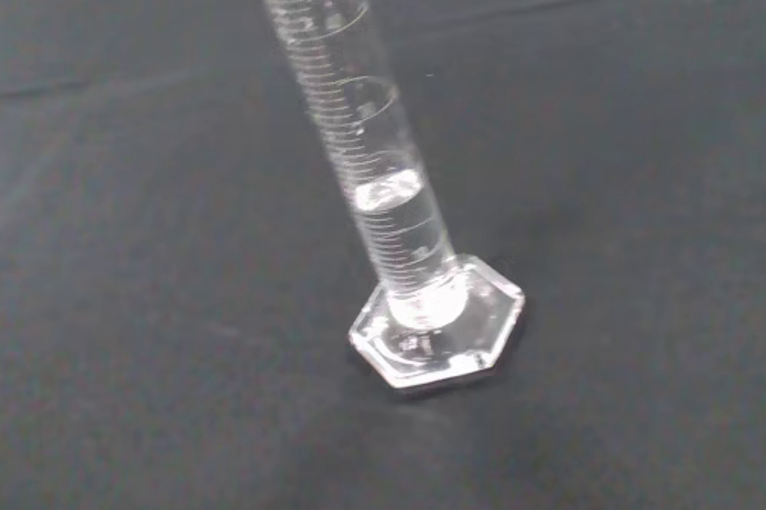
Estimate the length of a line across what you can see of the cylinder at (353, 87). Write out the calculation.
Physical size: about 2.6 cm
Edges: (307, 106), (390, 72)
Apparent size = sqrt((390 - 307)^2 + (106 - 72)^2) = 90 px
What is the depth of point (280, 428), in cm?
31.5
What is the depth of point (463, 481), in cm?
28.1
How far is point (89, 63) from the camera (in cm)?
57.7
